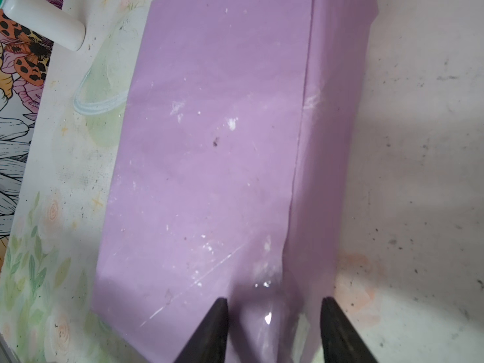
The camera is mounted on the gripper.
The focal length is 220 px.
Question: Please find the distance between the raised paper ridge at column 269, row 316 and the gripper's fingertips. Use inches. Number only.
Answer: 0.5

